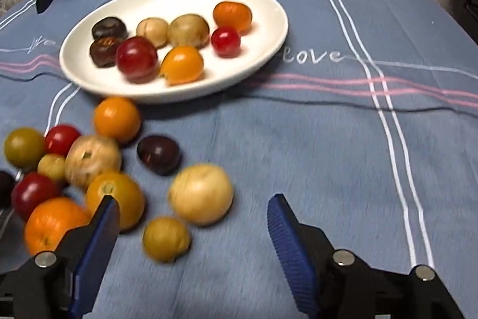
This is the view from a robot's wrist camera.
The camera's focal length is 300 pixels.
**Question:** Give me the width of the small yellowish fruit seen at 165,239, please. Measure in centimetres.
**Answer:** Around 2.7 cm, I'd say.

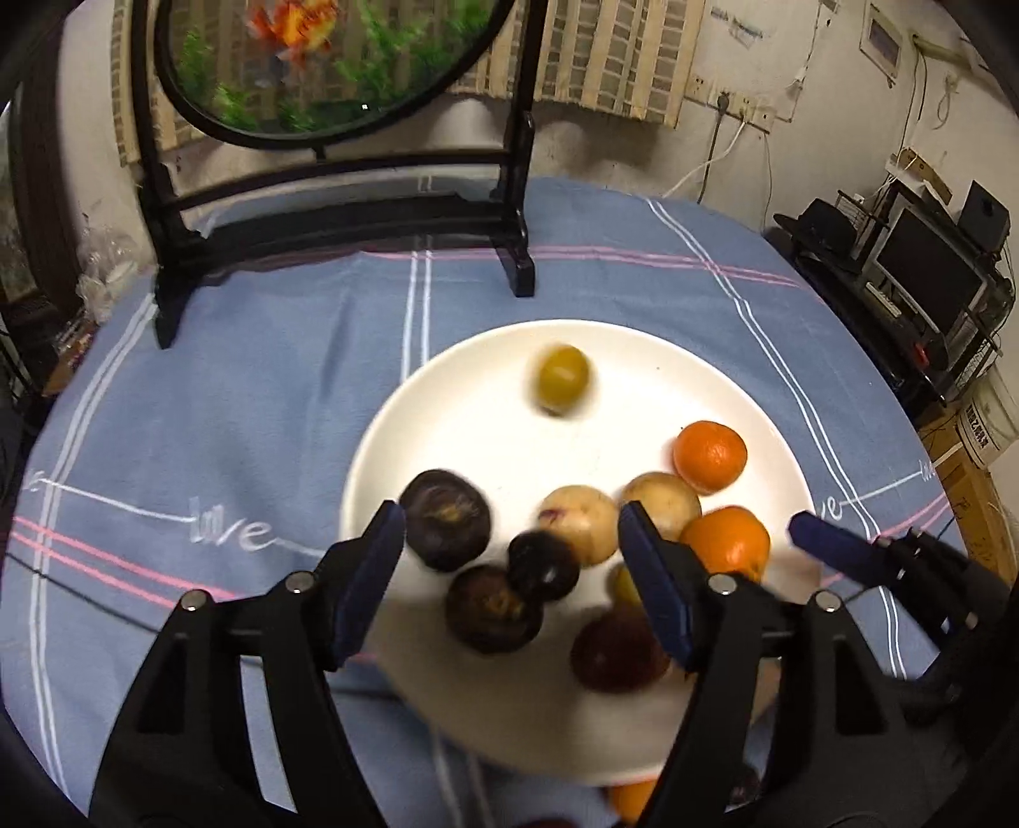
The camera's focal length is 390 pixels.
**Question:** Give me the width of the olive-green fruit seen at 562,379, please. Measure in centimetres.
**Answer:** Around 3.1 cm, I'd say.

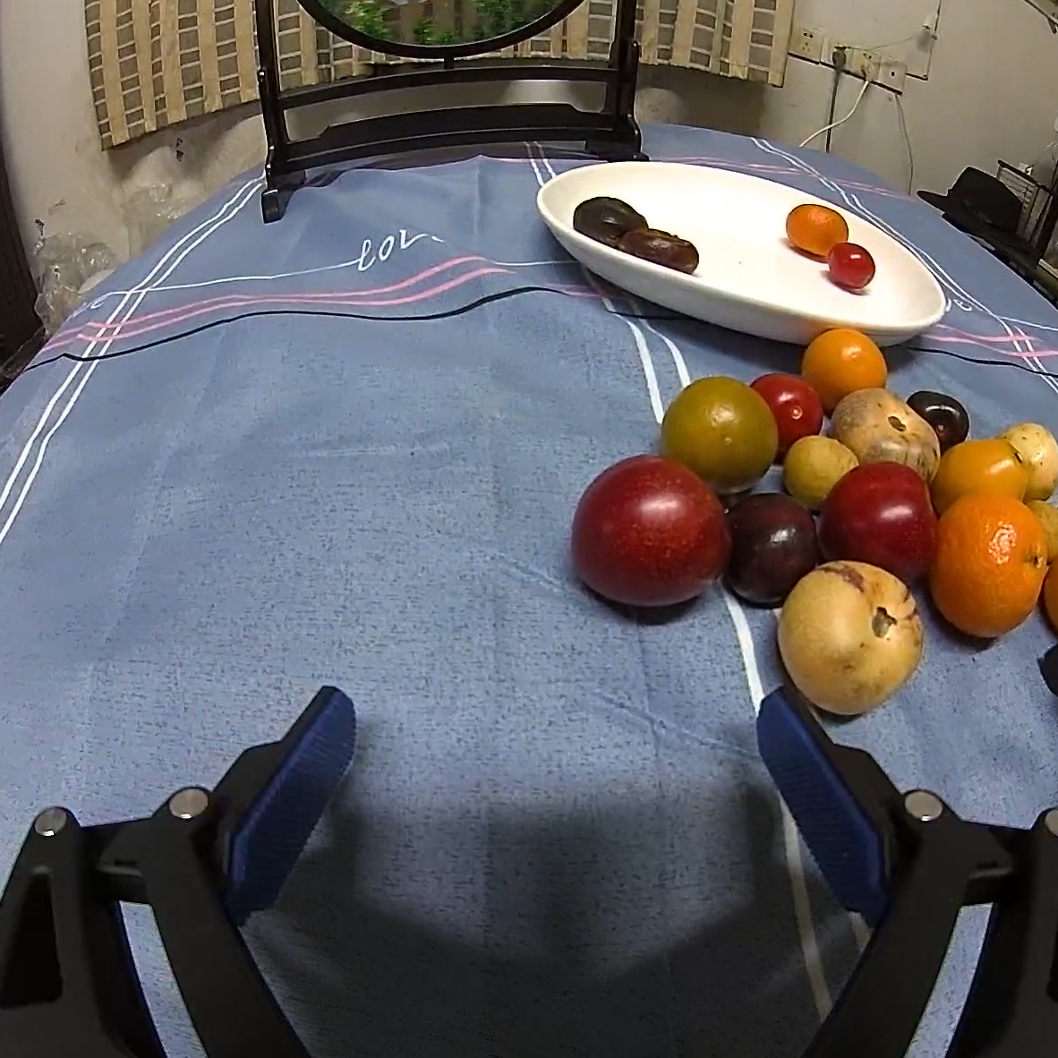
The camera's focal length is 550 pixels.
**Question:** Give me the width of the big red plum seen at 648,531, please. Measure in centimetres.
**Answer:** Around 4.0 cm, I'd say.

